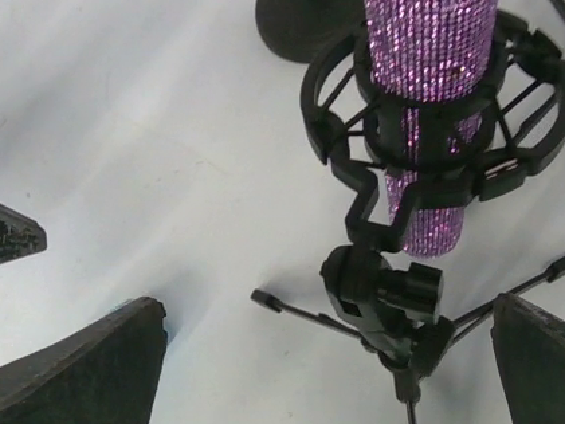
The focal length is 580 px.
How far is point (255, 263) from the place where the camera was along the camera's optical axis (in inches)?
15.56

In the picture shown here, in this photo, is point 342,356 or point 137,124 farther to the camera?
point 137,124

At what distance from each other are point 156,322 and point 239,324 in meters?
0.243

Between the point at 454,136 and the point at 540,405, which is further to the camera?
the point at 454,136

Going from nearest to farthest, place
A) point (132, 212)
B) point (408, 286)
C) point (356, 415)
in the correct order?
point (408, 286) < point (356, 415) < point (132, 212)

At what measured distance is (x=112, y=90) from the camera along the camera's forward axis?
1.658 feet

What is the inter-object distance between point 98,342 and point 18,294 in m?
0.380

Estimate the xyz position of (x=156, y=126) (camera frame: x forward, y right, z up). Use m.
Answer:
(0.473, -0.099, 0.067)

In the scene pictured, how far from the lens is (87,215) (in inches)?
18.04

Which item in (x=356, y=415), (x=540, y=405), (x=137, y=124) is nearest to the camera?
(x=540, y=405)

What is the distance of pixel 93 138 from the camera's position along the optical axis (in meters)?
0.489

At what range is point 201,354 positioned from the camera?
381 millimetres

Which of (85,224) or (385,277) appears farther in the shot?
(85,224)

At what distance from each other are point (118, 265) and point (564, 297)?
0.995ft

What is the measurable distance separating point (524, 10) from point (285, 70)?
7.15 inches

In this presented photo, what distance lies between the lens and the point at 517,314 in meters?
0.126

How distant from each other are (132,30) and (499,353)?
1.551 feet

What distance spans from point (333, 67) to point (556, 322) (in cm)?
13.7

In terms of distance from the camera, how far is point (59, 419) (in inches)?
3.62

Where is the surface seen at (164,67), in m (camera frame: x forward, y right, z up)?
(0.498, -0.097, 0.120)

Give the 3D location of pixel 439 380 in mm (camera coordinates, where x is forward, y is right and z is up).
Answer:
(326, 92, -98)

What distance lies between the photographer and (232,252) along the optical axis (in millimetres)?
404

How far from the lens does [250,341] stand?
1.225 feet
